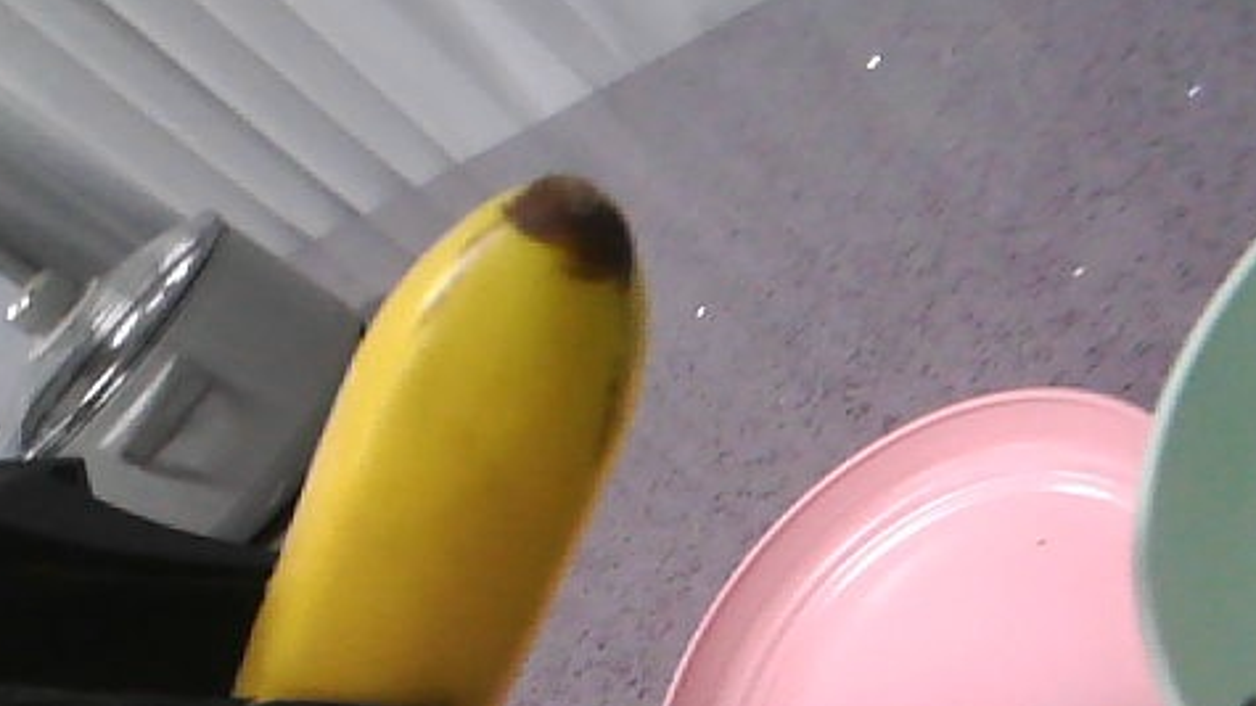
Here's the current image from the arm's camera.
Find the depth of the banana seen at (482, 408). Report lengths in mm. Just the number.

163

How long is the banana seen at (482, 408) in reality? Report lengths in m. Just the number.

0.075

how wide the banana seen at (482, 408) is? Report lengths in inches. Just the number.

1.4

